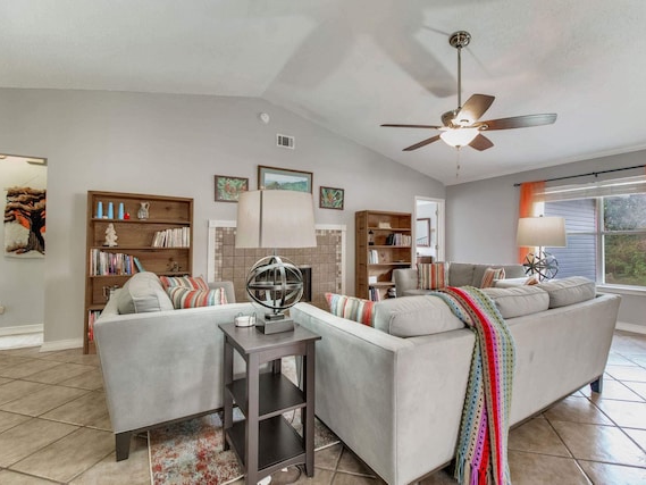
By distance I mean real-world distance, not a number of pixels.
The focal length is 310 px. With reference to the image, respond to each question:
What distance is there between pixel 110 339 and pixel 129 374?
0.70 ft

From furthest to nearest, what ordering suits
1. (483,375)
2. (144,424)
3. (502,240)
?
(502,240) > (144,424) > (483,375)

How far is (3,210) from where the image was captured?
3.89 metres

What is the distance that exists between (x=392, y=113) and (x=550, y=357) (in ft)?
10.9

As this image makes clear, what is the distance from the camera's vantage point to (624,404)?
209 cm

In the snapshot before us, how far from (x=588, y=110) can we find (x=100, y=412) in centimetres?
519

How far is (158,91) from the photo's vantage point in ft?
12.5

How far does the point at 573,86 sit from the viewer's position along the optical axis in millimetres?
2898

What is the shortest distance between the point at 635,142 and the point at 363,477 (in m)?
4.94

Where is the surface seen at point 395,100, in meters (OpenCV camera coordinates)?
(0.89, -1.73, 3.71)

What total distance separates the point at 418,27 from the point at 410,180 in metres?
3.47

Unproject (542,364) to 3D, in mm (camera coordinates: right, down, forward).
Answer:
(1263, 698, 1709)

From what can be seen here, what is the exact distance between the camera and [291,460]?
143cm

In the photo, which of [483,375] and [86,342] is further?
[86,342]

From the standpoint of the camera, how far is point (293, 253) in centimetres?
458

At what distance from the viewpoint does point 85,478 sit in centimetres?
152

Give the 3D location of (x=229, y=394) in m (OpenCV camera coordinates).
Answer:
(-0.50, 0.83, 1.71)

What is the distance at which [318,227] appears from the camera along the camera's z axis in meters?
4.83

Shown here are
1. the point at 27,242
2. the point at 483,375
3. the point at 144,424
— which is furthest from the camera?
the point at 27,242

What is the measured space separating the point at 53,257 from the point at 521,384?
4383 millimetres

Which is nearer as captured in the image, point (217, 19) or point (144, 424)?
point (144, 424)

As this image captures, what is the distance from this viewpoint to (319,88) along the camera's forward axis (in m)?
3.82

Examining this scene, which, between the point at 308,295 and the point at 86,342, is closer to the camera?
the point at 86,342
